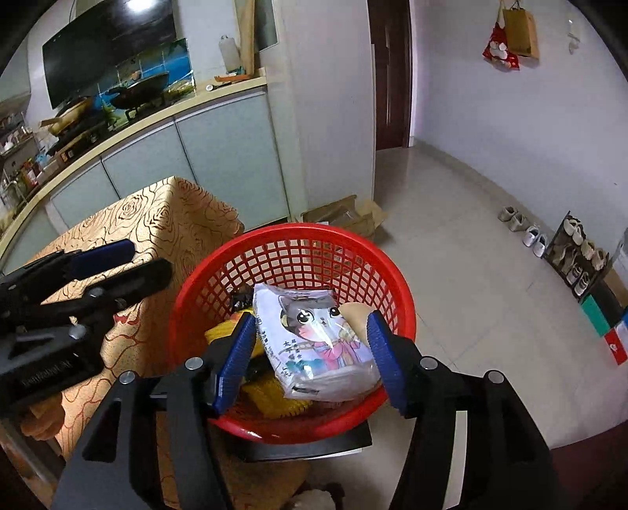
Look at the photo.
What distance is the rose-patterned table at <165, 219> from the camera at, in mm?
298 mm.
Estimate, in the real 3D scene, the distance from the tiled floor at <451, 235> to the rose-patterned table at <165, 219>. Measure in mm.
1271 mm.
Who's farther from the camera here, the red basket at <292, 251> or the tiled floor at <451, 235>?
The tiled floor.
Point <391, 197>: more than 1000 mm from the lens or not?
Yes.
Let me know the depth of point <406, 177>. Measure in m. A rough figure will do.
1.55 m.
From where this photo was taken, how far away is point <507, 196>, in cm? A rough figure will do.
124 cm.
